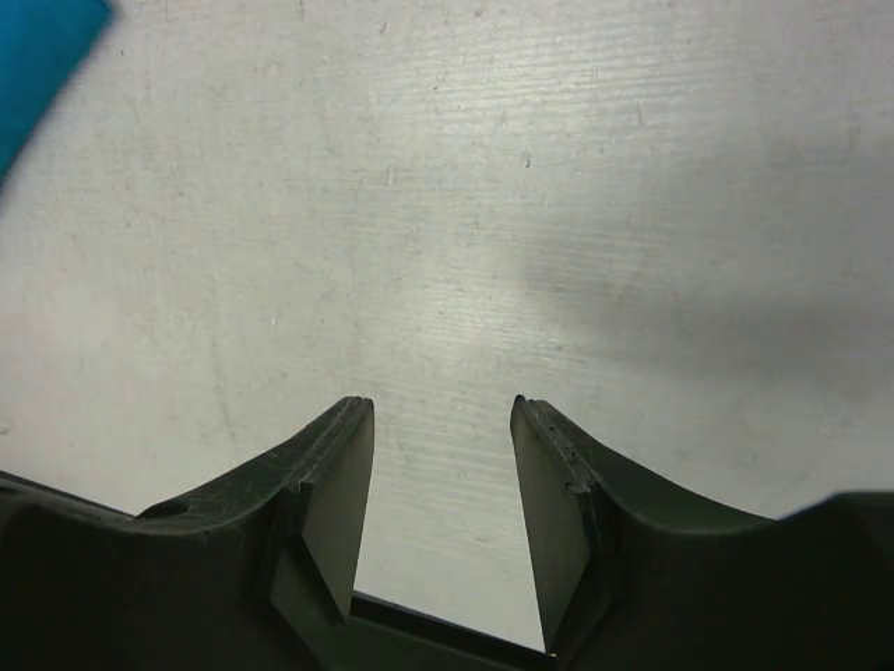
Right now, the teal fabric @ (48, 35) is 0.25 meters from the gripper tips.
